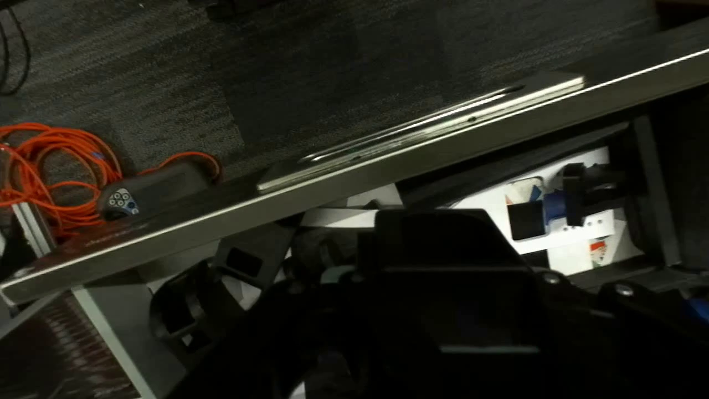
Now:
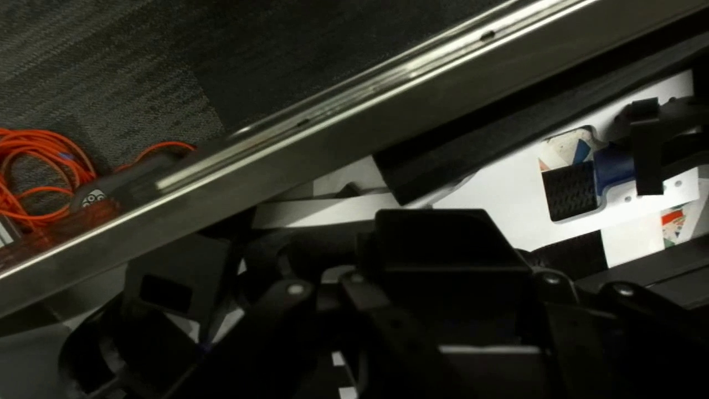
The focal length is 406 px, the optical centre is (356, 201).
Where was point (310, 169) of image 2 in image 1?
[356, 188]
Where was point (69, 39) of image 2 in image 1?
[116, 52]
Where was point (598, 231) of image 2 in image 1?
[545, 250]
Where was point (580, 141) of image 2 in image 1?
[534, 186]
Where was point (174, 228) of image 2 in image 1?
[271, 215]
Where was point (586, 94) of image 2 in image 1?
[533, 157]
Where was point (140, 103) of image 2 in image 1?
[172, 115]
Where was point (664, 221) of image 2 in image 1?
[592, 248]
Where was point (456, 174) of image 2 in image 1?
[448, 200]
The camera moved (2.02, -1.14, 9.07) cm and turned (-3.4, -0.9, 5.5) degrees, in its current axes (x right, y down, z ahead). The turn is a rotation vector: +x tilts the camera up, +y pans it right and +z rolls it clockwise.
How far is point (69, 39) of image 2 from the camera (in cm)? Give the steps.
Match in image 1: (116, 52)
Lens distortion: small
Without the rotation = (116, 52) rotated by (3.4, 0.9, -5.5) degrees = (105, 50)
Shift in x = 105 - 69 = 36 px
Pixels from centre = 105 - 356 = -251 px
Depth = (focal length × move right - pixels from centre × move ahead) / shift = (406 × 2.02 - (-251) × 9.07) / 36 = (820.12 - (-2276.57)) / 36 = 3096.69 / 36 = 86.0 cm
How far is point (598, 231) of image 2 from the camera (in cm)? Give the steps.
Match in image 1: (545, 250)
Lens distortion: small
Without the rotation = (545, 250) rotated by (3.4, 0.9, -5.5) degrees = (555, 207)
Shift in x = 555 - 598 = -43 px
Pixels from centre = 555 - 356 = 199 px
Depth = (focal length × move right - pixels from centre × move ahead) / shift = (406 × 2.02 - 199 × 9.07) / (-43) = (820.12 - 1804.93) / (-43) = -984.81 / (-43) = 22.9 cm
